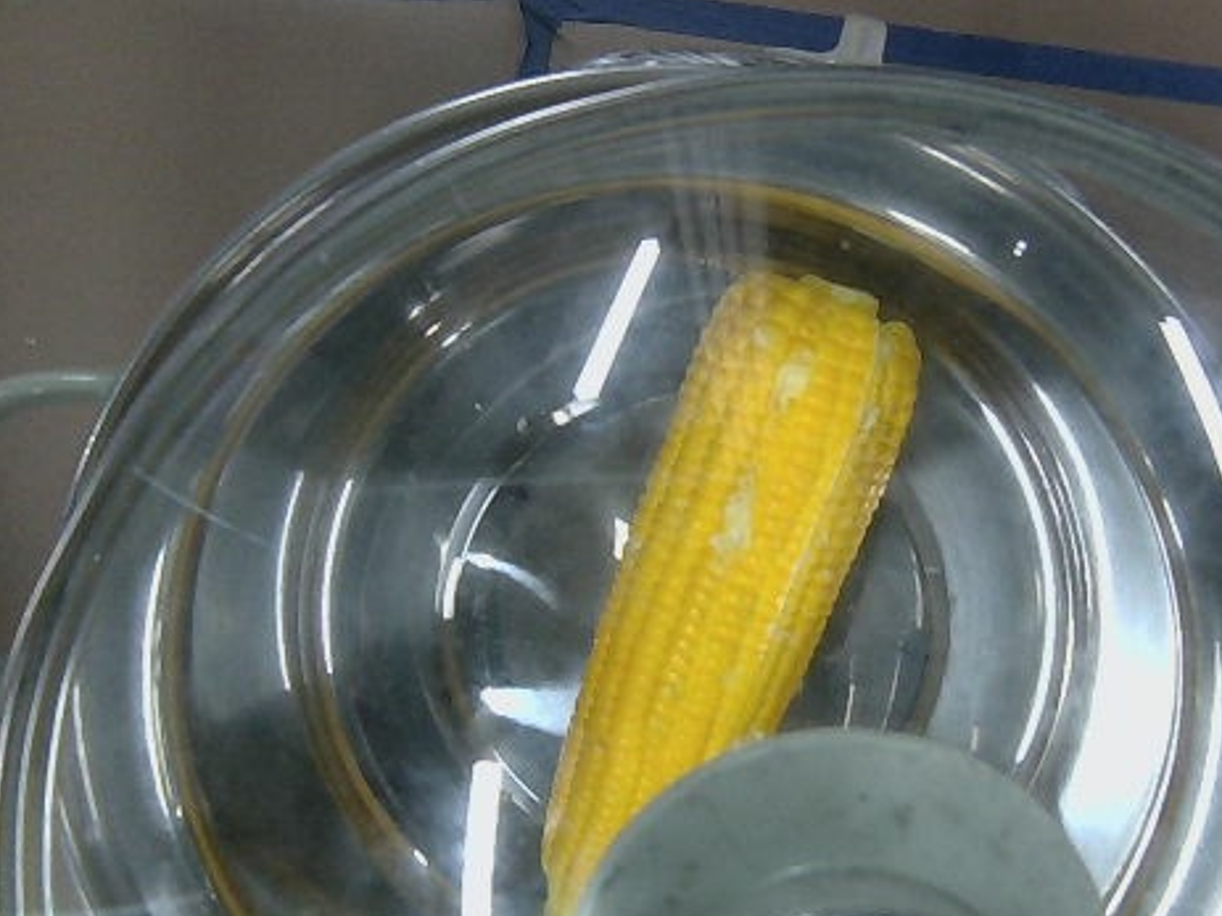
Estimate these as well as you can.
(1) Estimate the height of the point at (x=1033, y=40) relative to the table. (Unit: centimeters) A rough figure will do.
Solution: about 0 cm
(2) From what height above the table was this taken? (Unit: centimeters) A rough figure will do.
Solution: about 35 cm
